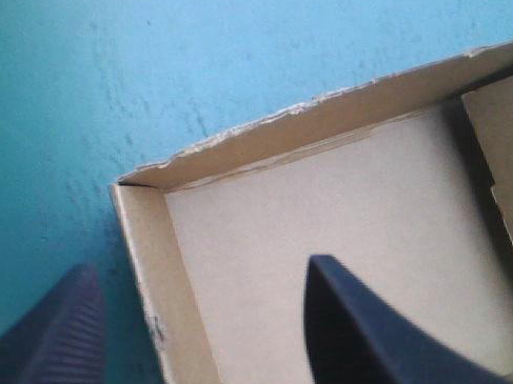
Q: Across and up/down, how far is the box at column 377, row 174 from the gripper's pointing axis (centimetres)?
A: It's 11.8 centimetres right and 5.7 centimetres down.
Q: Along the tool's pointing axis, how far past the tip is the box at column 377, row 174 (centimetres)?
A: 21.4 centimetres in the pointing direction.
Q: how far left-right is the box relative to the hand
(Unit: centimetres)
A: I'd say 11.8 centimetres right.
